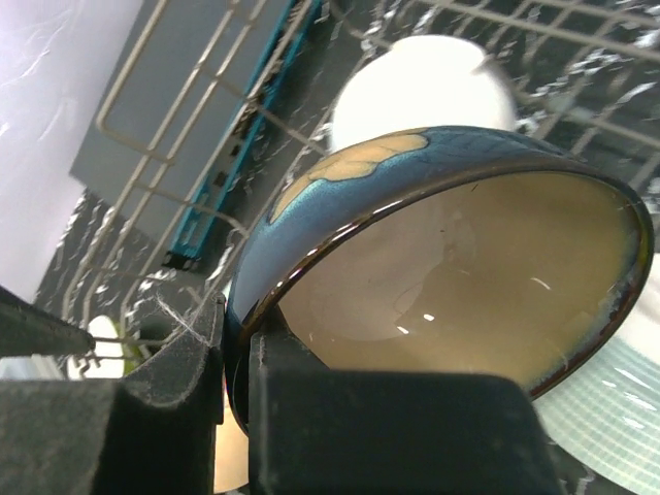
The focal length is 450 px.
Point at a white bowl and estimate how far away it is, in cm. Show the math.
Pixel: (428, 85)
Opposite edges: (338, 98), (500, 78)
Apparent span = sqrt((500 - 338)^2 + (98 - 78)^2) = 163 px
Actual span: about 9.5 cm
Depth = focal length * actual span / apparent span = 450 * 9.5 / 163 = 26.2 cm
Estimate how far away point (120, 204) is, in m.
0.383
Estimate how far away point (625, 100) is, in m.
0.308
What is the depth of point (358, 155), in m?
0.122
